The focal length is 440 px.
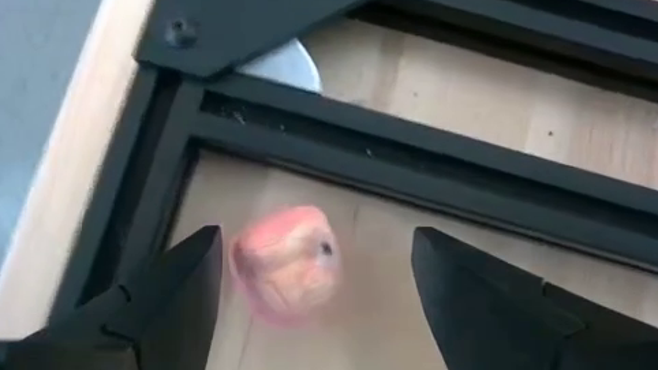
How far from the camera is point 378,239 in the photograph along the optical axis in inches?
5.23

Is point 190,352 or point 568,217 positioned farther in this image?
point 568,217

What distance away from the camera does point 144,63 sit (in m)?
0.115

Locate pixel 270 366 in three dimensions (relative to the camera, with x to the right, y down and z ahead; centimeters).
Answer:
(-1.6, 5.0, 12.4)

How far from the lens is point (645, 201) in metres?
0.126

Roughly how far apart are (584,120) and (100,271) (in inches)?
5.87

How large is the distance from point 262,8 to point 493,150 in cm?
7.3

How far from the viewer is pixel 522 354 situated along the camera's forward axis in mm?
72

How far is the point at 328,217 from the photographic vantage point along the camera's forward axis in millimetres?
132

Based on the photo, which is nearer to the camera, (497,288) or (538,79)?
(497,288)

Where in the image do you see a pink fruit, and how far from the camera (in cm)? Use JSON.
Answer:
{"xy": [285, 264], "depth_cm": 11.3}

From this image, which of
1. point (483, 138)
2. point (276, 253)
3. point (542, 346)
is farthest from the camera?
point (483, 138)

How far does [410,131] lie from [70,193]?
0.099 meters

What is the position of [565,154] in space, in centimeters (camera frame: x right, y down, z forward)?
(7.3, -0.9, 14.4)

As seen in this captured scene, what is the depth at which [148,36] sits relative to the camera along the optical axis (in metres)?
0.114

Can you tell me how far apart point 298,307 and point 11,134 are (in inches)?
37.61

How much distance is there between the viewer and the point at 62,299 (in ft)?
0.347

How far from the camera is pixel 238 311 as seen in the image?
125 millimetres
